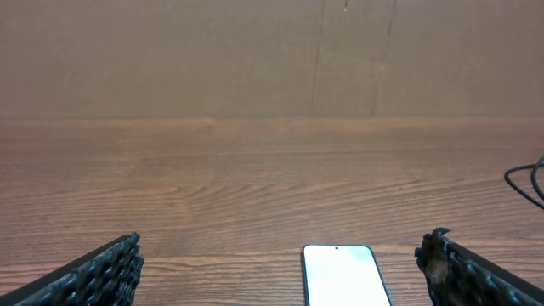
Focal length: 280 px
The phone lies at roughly 11 inches from the camera.
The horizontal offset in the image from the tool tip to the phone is 3 inches right.
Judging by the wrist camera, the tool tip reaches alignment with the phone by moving down.
